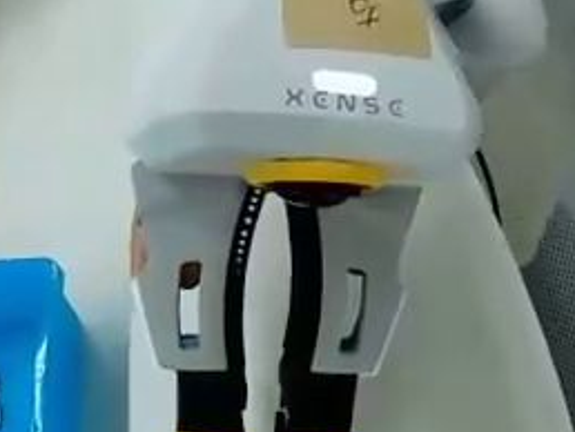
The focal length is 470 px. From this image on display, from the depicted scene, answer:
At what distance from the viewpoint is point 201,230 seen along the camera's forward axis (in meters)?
0.132

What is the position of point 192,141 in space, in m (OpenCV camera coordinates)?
(-0.016, -0.013, 0.076)

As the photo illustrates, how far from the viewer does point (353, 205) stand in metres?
0.136

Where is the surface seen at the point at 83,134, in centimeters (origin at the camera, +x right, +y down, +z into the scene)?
(-15.2, -6.3, 32.5)

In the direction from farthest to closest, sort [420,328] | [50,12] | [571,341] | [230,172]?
[50,12] > [571,341] > [420,328] > [230,172]

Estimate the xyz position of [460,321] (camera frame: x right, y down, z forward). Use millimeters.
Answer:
(99, 59, 251)

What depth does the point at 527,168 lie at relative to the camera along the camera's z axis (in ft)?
1.040

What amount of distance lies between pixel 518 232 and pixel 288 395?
0.251m

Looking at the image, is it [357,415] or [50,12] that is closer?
[357,415]

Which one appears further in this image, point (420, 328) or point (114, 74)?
point (114, 74)

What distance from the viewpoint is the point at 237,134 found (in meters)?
0.074

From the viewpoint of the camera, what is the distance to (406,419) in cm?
21.6

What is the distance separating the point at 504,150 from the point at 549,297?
11.6cm

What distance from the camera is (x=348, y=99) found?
71 millimetres

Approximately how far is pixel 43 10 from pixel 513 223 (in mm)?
527

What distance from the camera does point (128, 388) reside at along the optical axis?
0.714ft

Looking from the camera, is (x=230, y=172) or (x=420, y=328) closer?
(x=230, y=172)

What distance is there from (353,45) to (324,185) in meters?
0.026

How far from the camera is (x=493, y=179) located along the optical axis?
339 millimetres

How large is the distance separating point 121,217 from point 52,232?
0.155 feet

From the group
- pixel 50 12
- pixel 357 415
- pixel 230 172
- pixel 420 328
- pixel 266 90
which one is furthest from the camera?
pixel 50 12

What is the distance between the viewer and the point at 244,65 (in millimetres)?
70

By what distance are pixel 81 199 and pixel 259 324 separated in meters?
0.146
